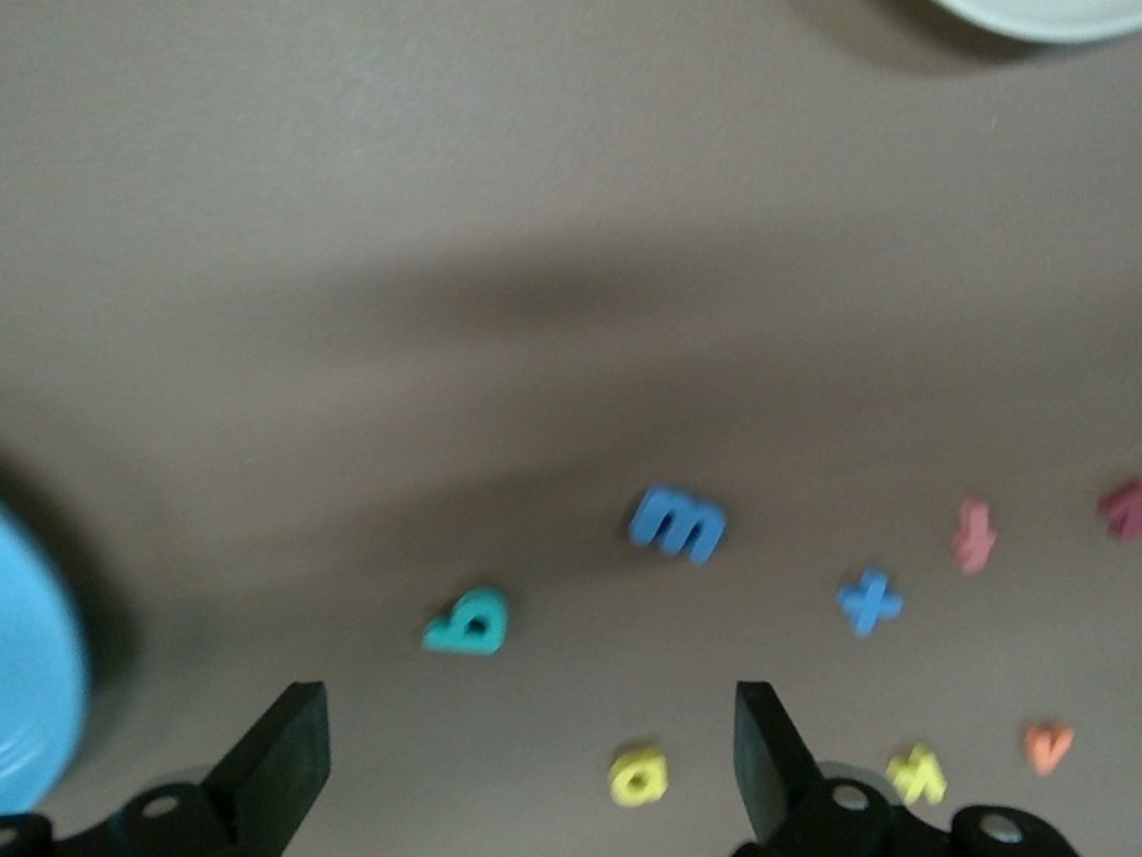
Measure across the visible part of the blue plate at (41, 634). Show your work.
Real size ≈ 9.2 cm
Edges: (43, 552), (43, 795)
Size in the image = 795 - 552 = 243 px
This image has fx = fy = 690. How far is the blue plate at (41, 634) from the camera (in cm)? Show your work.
Distance from the camera = focal length × real size / size in the image = 690 × 9.2 / 243 = 26.1 cm
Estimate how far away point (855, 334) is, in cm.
27.8
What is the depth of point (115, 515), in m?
0.257
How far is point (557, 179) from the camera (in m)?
0.242
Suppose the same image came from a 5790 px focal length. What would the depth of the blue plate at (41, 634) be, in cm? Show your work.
Distance from the camera = focal length × real size / size in the image = 5790 × 9.2 / 243 = 219.2 cm
